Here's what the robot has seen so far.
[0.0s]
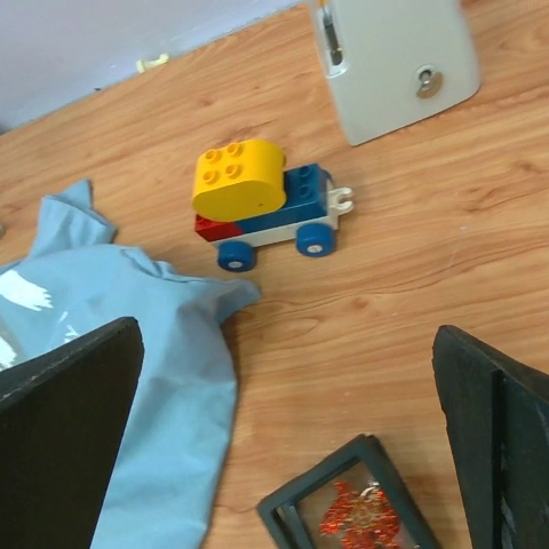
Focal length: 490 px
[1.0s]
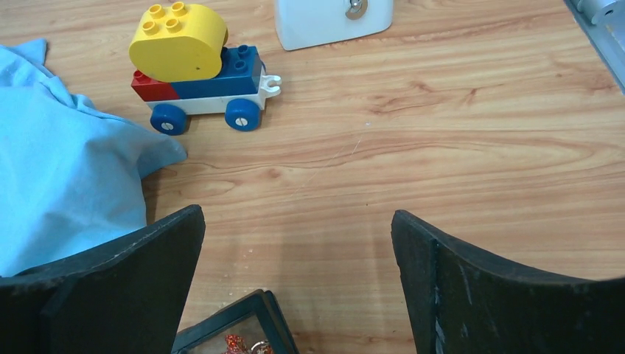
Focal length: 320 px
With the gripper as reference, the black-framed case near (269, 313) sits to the left.
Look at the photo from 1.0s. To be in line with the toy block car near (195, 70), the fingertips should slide 7.4 centimetres to the left.
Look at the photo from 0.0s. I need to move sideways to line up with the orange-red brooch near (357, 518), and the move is 3.3 centimetres to the right.
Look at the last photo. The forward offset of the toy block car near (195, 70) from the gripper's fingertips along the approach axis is 11.6 centimetres.
